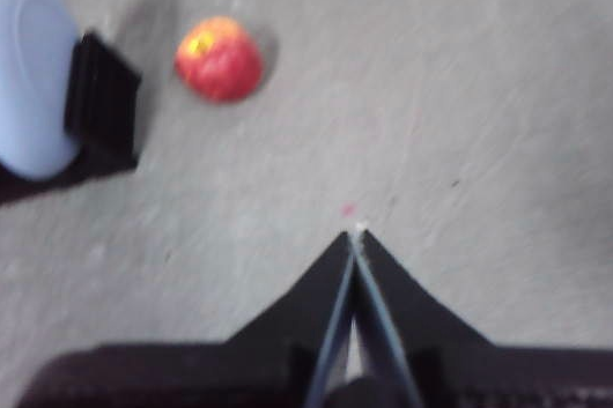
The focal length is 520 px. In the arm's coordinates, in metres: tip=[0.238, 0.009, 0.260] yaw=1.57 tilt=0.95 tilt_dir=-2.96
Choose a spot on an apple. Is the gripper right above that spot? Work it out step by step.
Apple: at (218, 62)
Going straight down, the gripper lands at: (448, 384)
Gap right in the image: about -0.173 m
Gap up in the image: about 0.252 m
Image right, in the arm's axes = (cos(yaw), sin(yaw)) = (cos(1.57), sin(1.57)) = (0.001, 1.000)
Image up, in the arm's axes = (-sin(yaw), cos(yaw)) = (-1.000, 0.001)
Move = gap right * image right + gap up * image up = -0.173 * (0.001, 1.000) + 0.252 * (-1.000, 0.001) = (-0.252, -0.173) m
Target = tip + move = (0.238, 0.009) + (-0.252, -0.173) = (-0.014, -0.164) m
Distance to move = sqrt((-0.252)^2 + (-0.173)^2) = 0.306 m
Lined up (within 0.02 m)? 0.306 >= 0.02, so no
